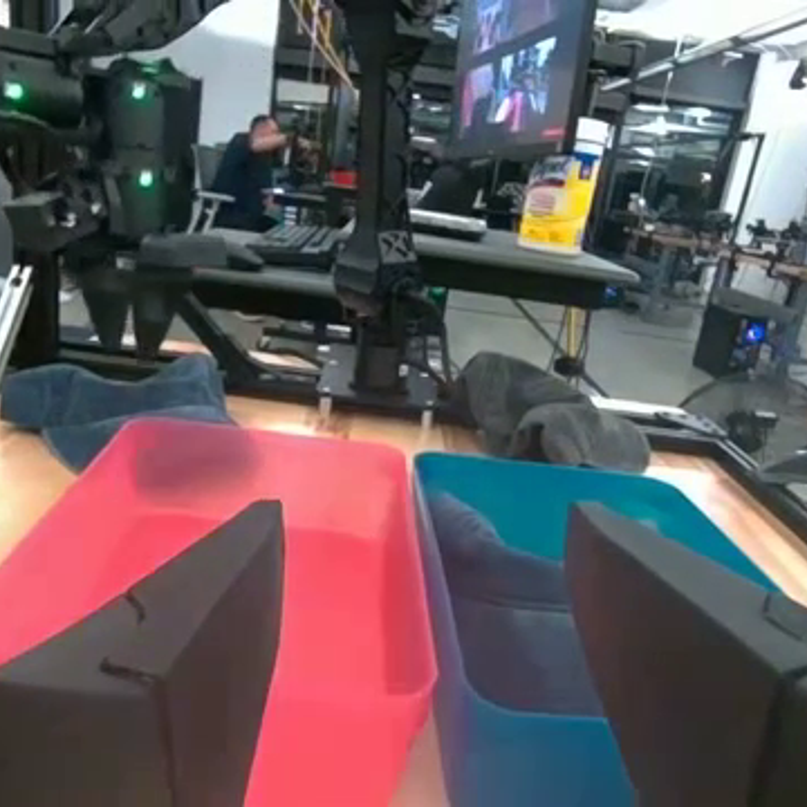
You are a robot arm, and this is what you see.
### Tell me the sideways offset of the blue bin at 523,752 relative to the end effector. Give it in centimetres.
Right 4.8 centimetres.

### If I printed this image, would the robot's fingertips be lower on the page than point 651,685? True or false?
False.

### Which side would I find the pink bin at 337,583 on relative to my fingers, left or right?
Left.

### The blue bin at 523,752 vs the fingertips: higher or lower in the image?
Lower.

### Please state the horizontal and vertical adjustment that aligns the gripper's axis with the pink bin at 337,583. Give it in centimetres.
Left 2.9 centimetres, then down 20.9 centimetres.

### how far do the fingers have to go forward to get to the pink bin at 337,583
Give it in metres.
0.293 metres.

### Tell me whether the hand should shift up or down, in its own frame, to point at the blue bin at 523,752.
Down.

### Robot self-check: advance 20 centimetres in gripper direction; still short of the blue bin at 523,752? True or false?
False.

